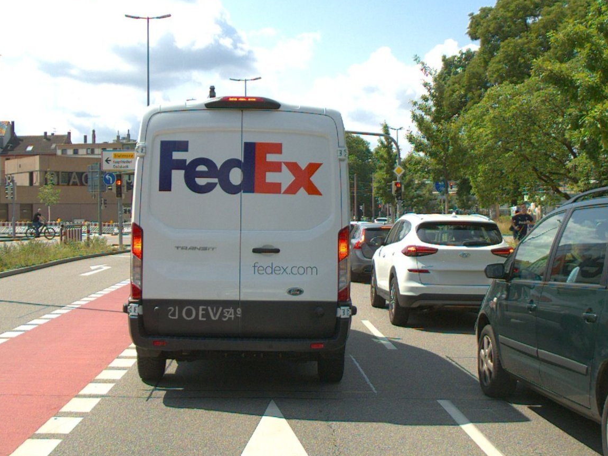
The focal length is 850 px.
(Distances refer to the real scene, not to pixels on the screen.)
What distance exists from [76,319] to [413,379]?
643cm

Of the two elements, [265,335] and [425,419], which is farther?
[265,335]

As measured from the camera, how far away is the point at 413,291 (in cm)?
1243

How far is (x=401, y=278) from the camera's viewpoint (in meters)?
12.6

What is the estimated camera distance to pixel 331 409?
7143 mm

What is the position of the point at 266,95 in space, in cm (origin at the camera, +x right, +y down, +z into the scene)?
(-32, -108, 726)

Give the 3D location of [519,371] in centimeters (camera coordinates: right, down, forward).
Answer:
(179, 114, 716)

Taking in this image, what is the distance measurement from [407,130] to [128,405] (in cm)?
2091

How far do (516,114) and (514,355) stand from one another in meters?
35.0

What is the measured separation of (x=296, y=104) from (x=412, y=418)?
2.71 meters

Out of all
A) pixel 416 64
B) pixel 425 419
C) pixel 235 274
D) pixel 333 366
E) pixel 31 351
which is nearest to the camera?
pixel 425 419

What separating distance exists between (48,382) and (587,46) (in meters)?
8.76

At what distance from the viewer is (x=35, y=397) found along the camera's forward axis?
7.22 metres

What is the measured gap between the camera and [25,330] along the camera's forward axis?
11.5 m

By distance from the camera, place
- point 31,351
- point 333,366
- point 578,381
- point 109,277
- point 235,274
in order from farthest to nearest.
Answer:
point 109,277, point 31,351, point 333,366, point 235,274, point 578,381

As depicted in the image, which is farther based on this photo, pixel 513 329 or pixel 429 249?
pixel 429 249

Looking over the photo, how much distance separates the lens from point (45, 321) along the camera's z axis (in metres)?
12.6

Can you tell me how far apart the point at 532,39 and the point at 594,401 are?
66169 mm

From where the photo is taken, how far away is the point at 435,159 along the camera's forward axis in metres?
27.2

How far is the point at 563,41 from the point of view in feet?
39.9

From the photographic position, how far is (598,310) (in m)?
5.40

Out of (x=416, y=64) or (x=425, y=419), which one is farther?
(x=416, y=64)

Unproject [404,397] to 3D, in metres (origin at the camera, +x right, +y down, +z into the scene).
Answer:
(0.89, 1.43, 7.60)
